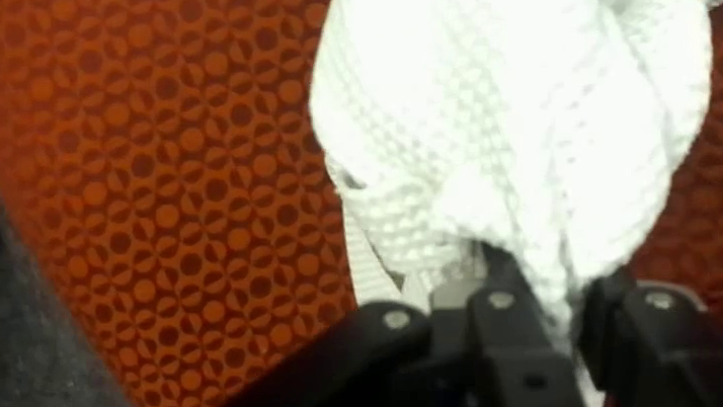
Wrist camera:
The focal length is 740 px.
**Question:** Seen from the camera, which is farther off, the surface at (7,279) or the surface at (36,172)?
**Answer:** surface at (7,279)

**Question:** Need the farther of the surface at (487,330) and the surface at (112,102) from the camera.
**Answer:** surface at (112,102)

**Question:** How far is the surface at (36,172) from the surface at (7,279)? In cm, please. Digits only.
**Answer:** 79.6

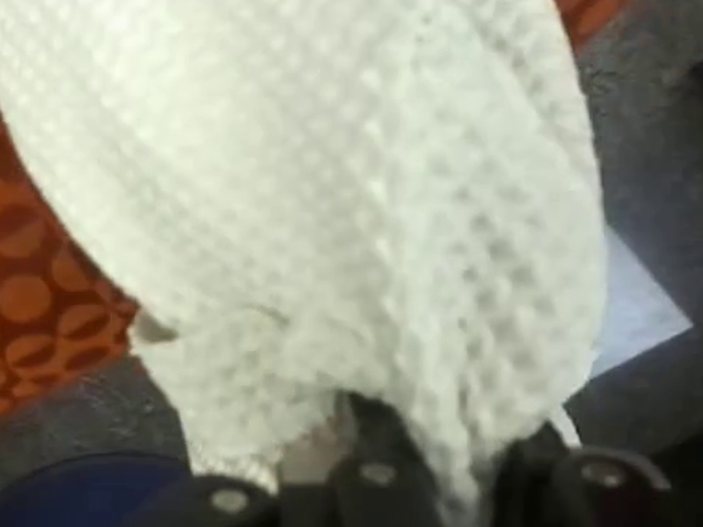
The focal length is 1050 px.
**Question:** Seen from the camera, which is farther off, the surface at (683,13) or the surface at (163,244)?
**Answer:** surface at (683,13)

**Question:** Need the farther of the surface at (102,437) and the surface at (490,320) from the camera.
**Answer:** surface at (102,437)

**Question:** How far is the surface at (321,504) from the surface at (490,320)? In cm, please. Digits only.
**Answer:** 3.6

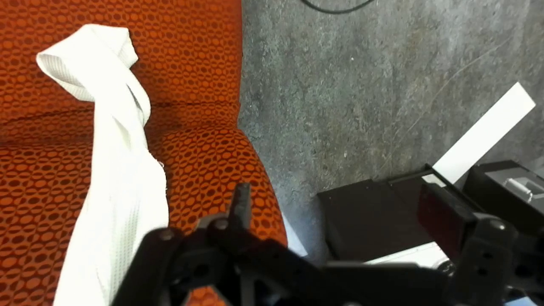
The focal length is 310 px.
**Question:** Seen from the camera, which is farther off, the surface at (390,84) or the surface at (132,62)?
**Answer:** surface at (390,84)

**Question:** Need the farther of the surface at (21,139) and the surface at (367,202) from the camera.
**Answer:** surface at (367,202)

**Question:** How far is the surface at (367,202) from the surface at (508,69)? In cm, please. Digits only.
**Answer:** 88.0

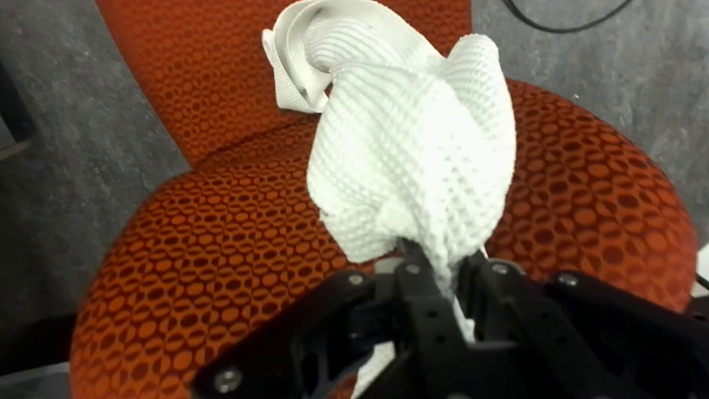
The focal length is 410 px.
**Question:** Seen from the camera, which is farther off, the surface at (586,66) or the surface at (166,35)?
**Answer:** surface at (586,66)

**Question:** Need the farther of the surface at (689,96) and the surface at (641,224) from the camera.
**Answer:** surface at (689,96)

**Question:** How far is the surface at (586,66) from the surface at (635,317)? In cm, please. Digits only.
**Answer:** 125.9

